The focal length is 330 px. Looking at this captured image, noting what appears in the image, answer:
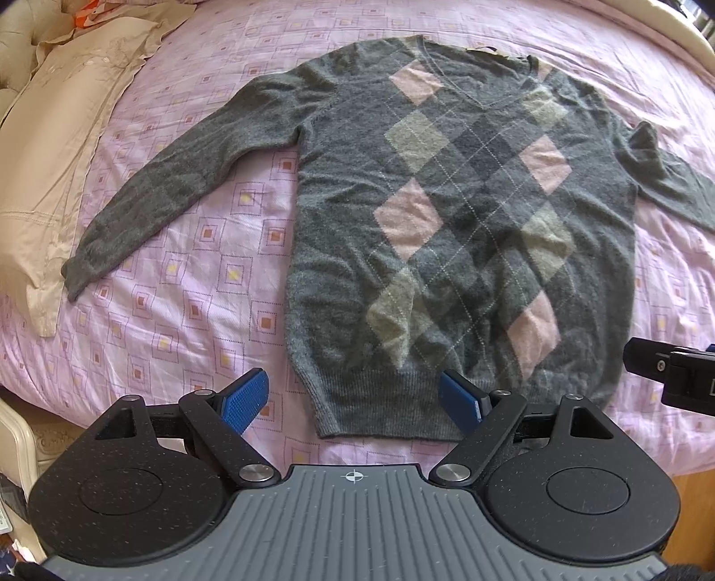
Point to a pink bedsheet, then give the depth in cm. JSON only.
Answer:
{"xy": [188, 291], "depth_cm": 32.5}

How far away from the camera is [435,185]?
1.041 feet

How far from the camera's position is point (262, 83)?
353 mm

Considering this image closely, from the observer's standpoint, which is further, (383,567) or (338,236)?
(338,236)

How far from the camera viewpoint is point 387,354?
29.0 cm

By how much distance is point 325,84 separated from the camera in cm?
35.4

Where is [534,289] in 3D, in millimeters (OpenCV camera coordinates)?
(172, -9, 287)

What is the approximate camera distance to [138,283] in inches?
13.35

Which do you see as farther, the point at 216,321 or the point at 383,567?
the point at 216,321

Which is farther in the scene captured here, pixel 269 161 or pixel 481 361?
pixel 269 161

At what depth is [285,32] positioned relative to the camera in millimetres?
404

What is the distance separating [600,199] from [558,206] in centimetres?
6.8

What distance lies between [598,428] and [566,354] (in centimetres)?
25.6

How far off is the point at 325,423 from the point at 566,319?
0.251 meters

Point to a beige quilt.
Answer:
(49, 148)

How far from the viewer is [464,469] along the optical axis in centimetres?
6.2

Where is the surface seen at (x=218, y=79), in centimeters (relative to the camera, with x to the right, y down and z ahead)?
(-20.5, -33.2, 39.2)

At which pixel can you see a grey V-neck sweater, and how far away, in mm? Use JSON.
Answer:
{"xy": [465, 233], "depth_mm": 306}

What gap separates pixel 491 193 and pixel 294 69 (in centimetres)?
30.4

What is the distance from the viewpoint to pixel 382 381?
0.292 m
